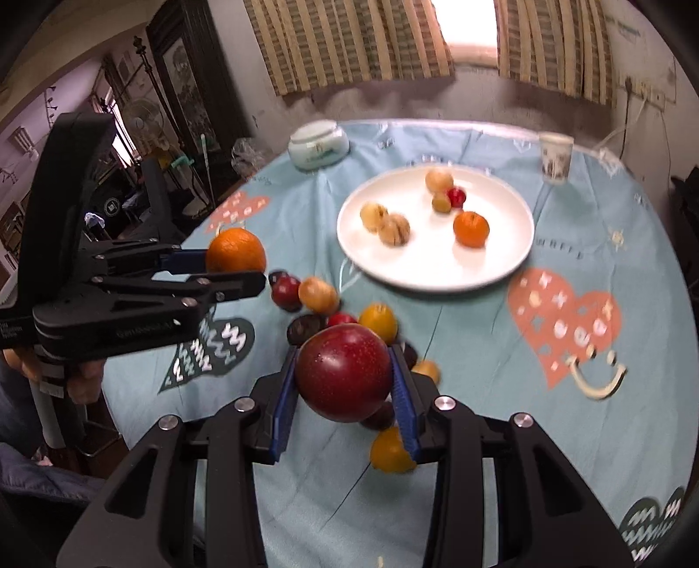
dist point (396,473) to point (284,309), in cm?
21.1 cm.
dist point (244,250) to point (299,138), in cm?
44.4 cm.
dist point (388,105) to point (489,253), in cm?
105.7 cm.
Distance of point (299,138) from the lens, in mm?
501 mm.
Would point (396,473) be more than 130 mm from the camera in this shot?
Yes.
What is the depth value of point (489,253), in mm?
283 mm.
